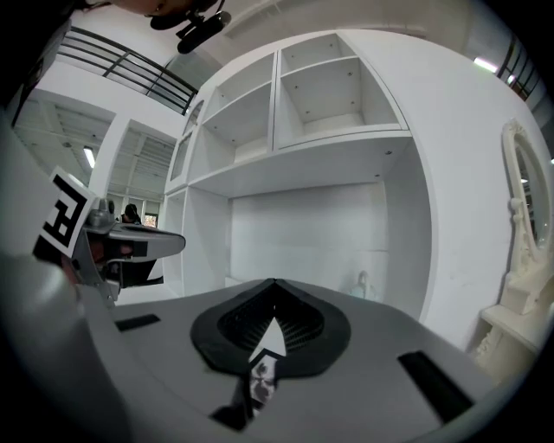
**Question:** Which one is closer up, point 358,208 or point 215,223?
1) point 358,208
2) point 215,223
**Answer:** 1) point 358,208

**Question:** What's the distance from my viewpoint to point 183,137?
1) 343 mm
2) 562 mm
3) 209 mm
**Answer:** 2) 562 mm

**Question:** Can you tell me which is farther away, point 202,157 or point 237,206?
1) point 202,157
2) point 237,206
**Answer:** 2) point 237,206

**Question:** Which object has the greater depth, point 293,214 or point 240,151?
1) point 293,214
2) point 240,151
**Answer:** 2) point 240,151

**Question:** Can you measure point 293,214 to point 202,157?
1) 1659 mm
2) 3090 mm
3) 479 mm
4) 891 mm
**Answer:** 3) 479 mm

**Question:** Can you measure point 240,151 to point 237,206?
1) 166 mm
2) 586 mm
3) 312 mm
4) 89 mm
**Answer:** 3) 312 mm

**Question:** how far apart point 215,223 and point 358,208
1) 309 mm
2) 603 mm
**Answer:** 2) 603 mm

